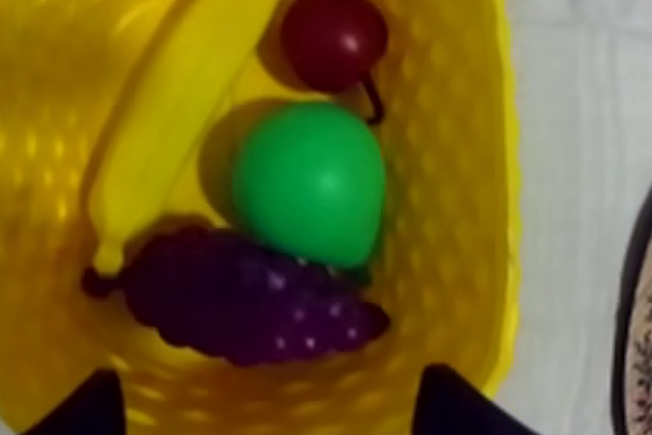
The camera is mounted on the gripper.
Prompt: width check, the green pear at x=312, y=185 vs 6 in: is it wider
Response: nope

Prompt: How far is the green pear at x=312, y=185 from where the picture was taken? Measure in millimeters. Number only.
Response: 240

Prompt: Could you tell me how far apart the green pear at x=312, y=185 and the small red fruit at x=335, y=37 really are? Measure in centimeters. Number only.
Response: 6.6

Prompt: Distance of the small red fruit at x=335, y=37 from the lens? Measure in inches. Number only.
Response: 9.8

